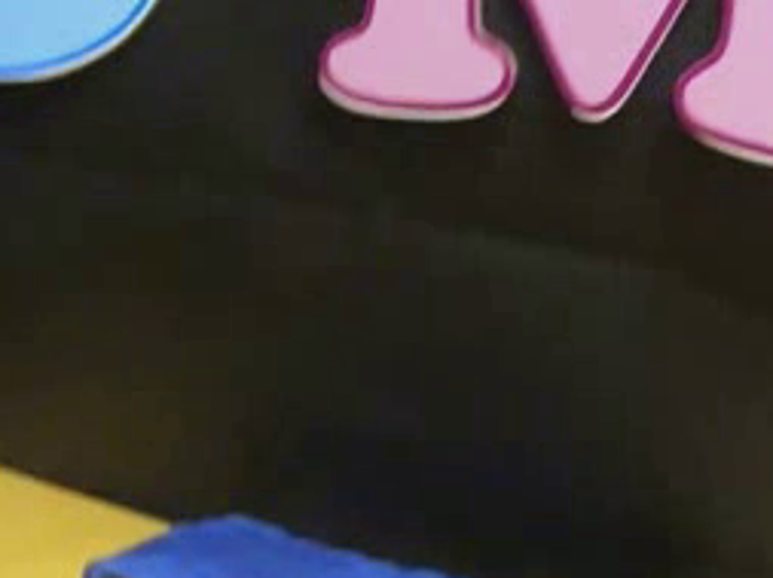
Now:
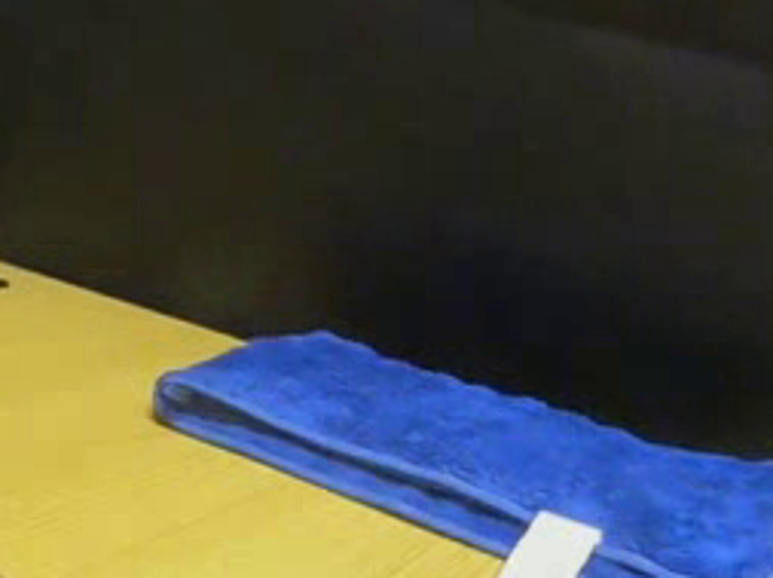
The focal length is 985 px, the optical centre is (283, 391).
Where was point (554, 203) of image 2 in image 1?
[440, 391]
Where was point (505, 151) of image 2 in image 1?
[395, 345]
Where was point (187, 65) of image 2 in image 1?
[106, 265]
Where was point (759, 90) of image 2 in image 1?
[621, 281]
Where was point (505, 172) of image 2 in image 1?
[395, 365]
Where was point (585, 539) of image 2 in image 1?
out of view
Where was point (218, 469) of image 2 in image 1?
out of view
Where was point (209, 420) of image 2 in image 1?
out of view
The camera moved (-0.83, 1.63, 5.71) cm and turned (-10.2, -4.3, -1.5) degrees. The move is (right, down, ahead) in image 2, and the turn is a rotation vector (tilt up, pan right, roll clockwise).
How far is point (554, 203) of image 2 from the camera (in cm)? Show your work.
In image 1: (440, 391)
Lens distortion: too large to triangulate
Depth by eye ≈ 51.8 cm
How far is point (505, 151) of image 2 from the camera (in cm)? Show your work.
In image 1: (395, 345)
Lens distortion: too large to triangulate
Depth by eye ≈ 52.1 cm
